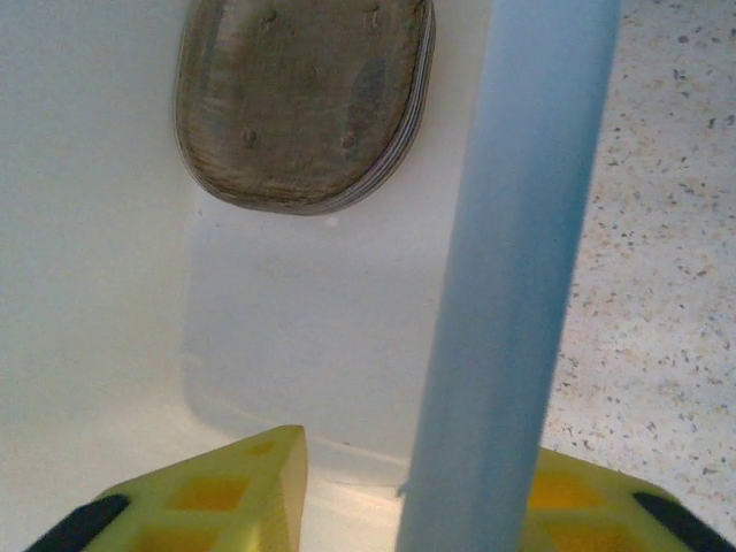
Q: side-to-side offset of the brown plate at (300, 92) from fingertips
Give it in centimeters. No need to be exact.
A: 4 cm left or so.
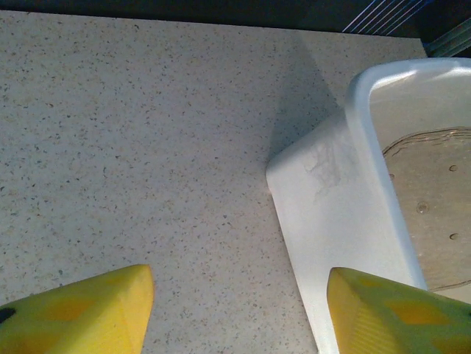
Q: side-to-side offset of the white translucent plastic bin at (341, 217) from fingertips
Give it in centimeters. No need to be exact.
A: 9 cm right or so.
